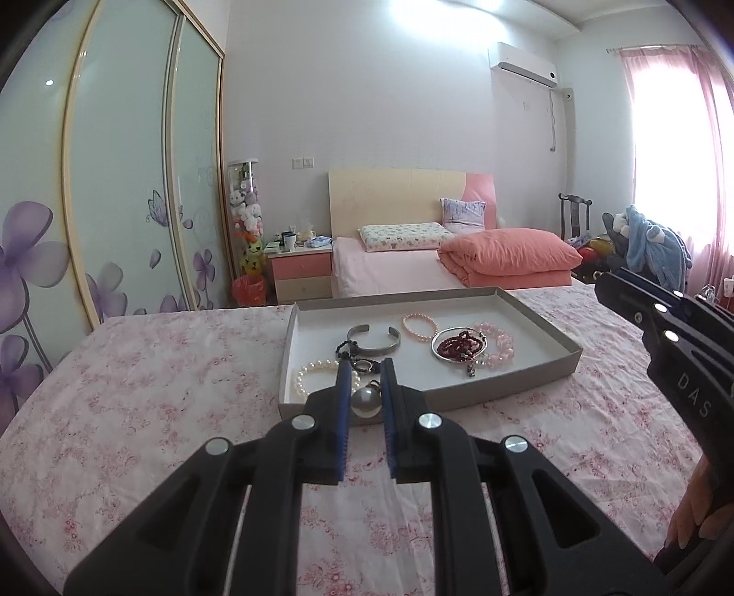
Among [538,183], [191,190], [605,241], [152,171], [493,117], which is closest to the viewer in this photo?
[152,171]

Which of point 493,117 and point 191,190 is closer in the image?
point 191,190

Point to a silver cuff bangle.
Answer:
[373, 338]

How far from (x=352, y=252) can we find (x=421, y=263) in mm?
499

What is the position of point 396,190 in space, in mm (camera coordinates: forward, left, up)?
(2143, -245, 877)

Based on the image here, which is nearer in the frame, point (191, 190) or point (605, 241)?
point (191, 190)

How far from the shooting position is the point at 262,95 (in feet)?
5.65

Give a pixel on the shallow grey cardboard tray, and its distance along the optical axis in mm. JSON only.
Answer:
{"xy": [527, 378], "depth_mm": 238}

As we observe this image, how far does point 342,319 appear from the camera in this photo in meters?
0.40

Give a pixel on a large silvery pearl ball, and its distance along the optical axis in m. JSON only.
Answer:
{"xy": [365, 402], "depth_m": 0.115}

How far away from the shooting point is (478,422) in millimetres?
223

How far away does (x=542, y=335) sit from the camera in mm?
320

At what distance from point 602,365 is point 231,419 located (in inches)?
17.19

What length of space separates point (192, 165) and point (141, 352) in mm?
1634

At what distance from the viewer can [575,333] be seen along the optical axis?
1.114 ft

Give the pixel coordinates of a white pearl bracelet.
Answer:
(308, 376)

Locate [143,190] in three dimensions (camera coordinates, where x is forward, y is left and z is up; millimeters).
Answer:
(945, 1047, 510)

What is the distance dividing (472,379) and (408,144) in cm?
227.3

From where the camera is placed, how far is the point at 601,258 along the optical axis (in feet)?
5.44

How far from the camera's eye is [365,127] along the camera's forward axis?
77.61 inches

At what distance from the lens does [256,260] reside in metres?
2.01
